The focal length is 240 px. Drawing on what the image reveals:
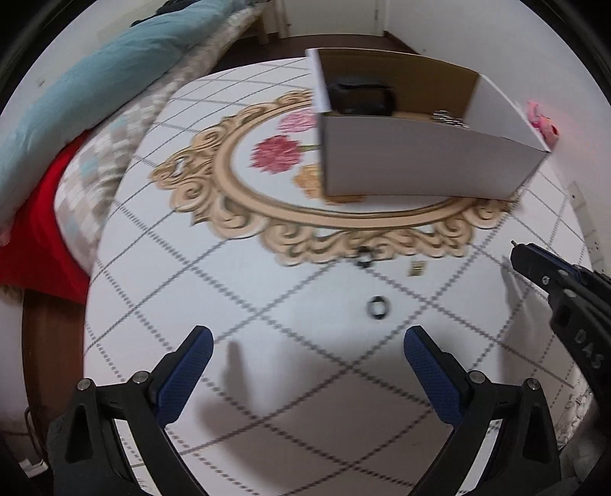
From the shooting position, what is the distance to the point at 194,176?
17.8 cm

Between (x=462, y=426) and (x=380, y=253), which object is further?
(x=380, y=253)

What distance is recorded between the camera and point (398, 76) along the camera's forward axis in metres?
0.153

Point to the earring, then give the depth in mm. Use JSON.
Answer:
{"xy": [417, 268], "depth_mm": 136}

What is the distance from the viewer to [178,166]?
18.6 centimetres

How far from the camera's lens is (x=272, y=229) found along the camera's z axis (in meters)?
0.153

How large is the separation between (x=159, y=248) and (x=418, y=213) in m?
0.195

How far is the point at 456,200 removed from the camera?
152 mm

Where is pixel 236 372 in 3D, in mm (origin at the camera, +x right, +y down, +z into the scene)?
(-42, 67, 122)

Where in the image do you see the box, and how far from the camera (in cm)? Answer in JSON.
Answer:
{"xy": [420, 160], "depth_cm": 12.1}

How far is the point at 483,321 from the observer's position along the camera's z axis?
119mm

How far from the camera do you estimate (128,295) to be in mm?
144

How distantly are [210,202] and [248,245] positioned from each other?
2.04 inches

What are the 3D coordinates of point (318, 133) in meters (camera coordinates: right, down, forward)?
(0.006, -0.064, 0.108)

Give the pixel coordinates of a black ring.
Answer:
(377, 306)

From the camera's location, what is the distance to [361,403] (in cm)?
11.1

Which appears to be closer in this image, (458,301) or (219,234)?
(458,301)

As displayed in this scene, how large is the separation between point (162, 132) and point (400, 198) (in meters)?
0.274

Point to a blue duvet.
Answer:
(88,76)

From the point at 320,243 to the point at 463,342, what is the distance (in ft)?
0.371

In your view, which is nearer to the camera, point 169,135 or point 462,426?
point 462,426
